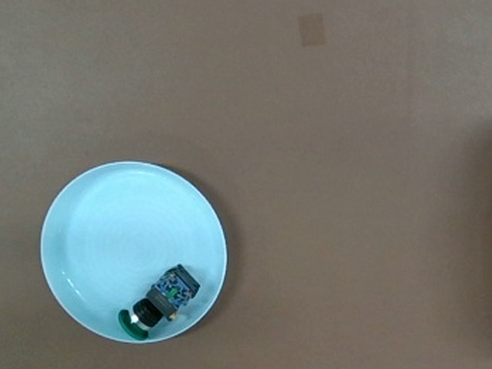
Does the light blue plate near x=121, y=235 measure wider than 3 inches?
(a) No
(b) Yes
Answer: b
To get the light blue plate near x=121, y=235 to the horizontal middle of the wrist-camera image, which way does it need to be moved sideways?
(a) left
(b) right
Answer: b
